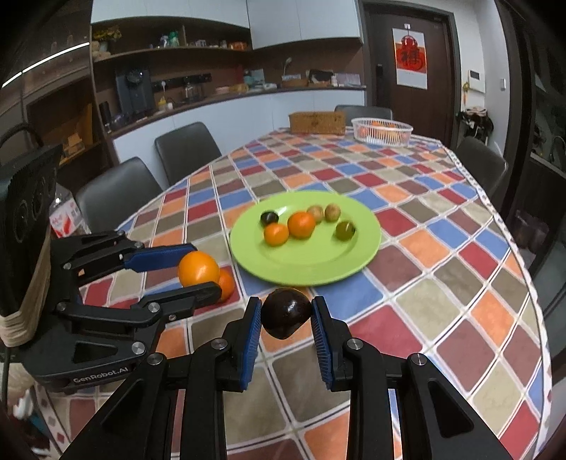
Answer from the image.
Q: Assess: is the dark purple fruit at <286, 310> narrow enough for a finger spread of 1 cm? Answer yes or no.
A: no
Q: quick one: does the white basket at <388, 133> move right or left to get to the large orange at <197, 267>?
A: left
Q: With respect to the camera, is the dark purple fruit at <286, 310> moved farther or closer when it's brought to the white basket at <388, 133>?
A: farther
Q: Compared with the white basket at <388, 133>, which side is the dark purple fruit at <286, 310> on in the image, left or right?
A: left
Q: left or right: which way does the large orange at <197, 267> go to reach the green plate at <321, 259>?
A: right
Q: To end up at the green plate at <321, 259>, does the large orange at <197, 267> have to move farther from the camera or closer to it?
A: farther
